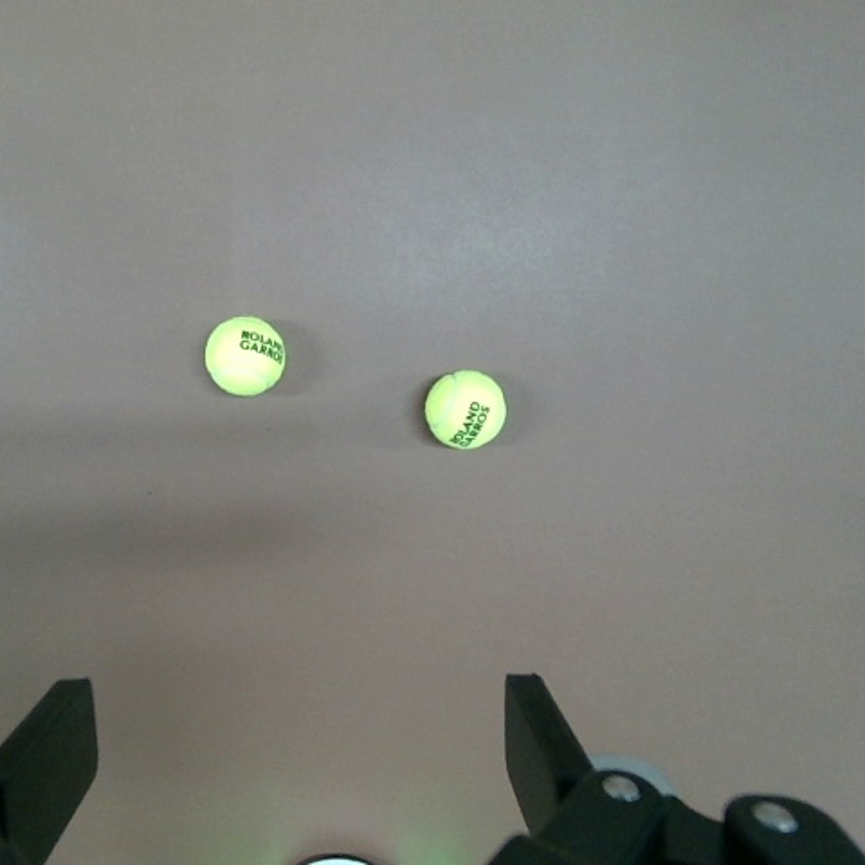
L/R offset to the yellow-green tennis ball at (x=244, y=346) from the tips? Left 6.9 centimeters
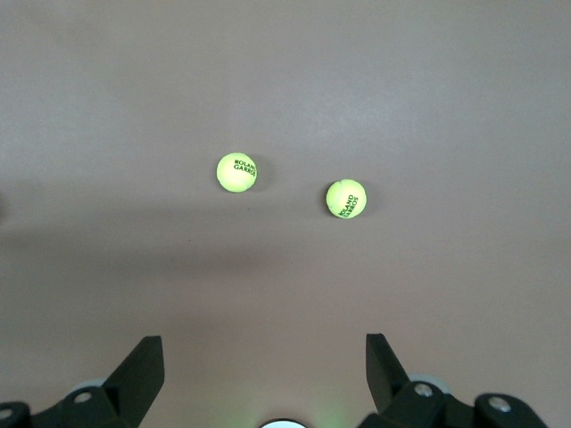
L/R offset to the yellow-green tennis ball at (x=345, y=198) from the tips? Right 11.2 centimeters
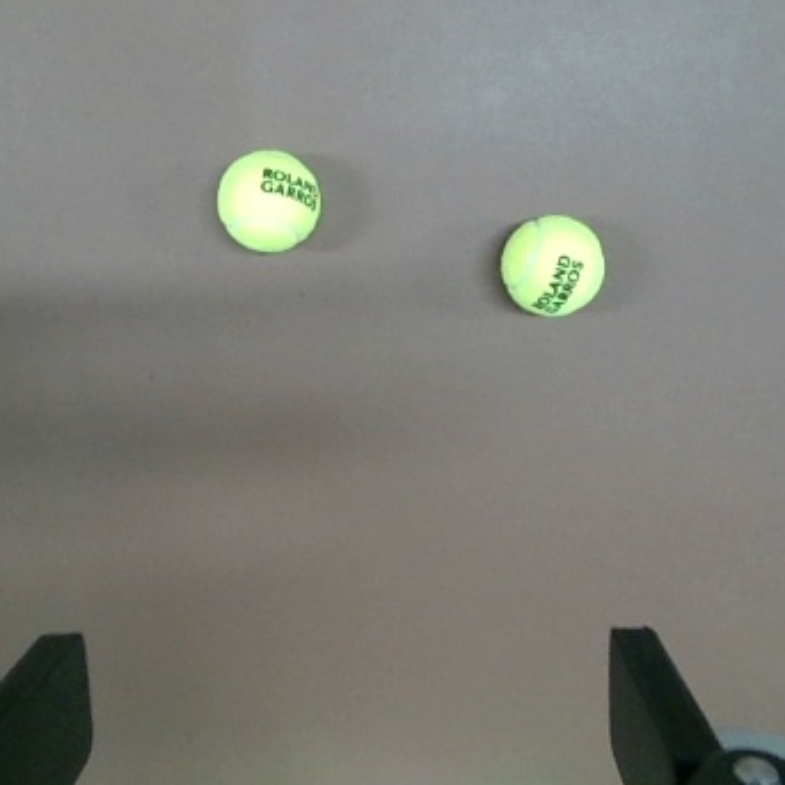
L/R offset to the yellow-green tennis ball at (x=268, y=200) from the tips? Left 7.4 centimeters
